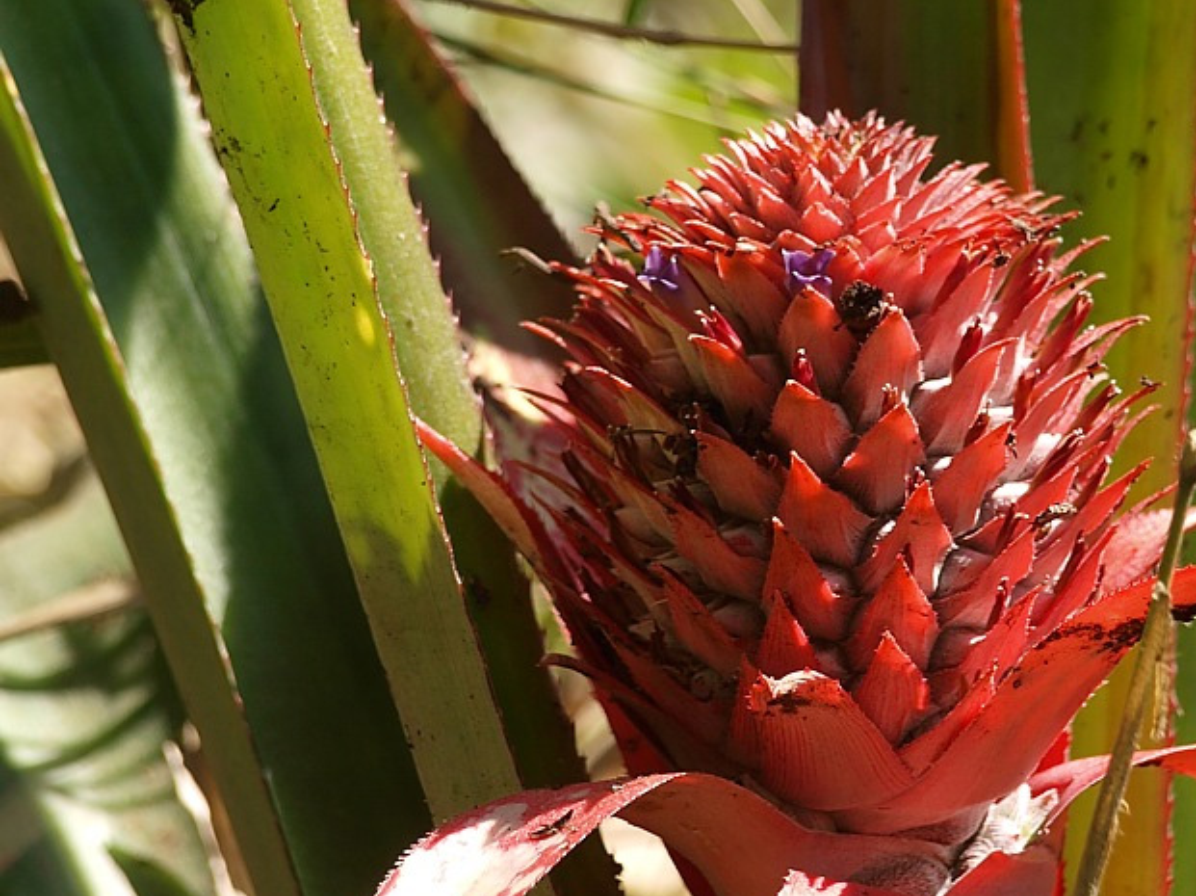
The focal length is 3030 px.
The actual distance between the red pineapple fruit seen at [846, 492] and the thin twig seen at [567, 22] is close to 20.3 cm.
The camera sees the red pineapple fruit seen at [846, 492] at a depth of 48.7 cm.
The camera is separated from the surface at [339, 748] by 55.8 cm.
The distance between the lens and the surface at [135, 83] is 56.2 cm.
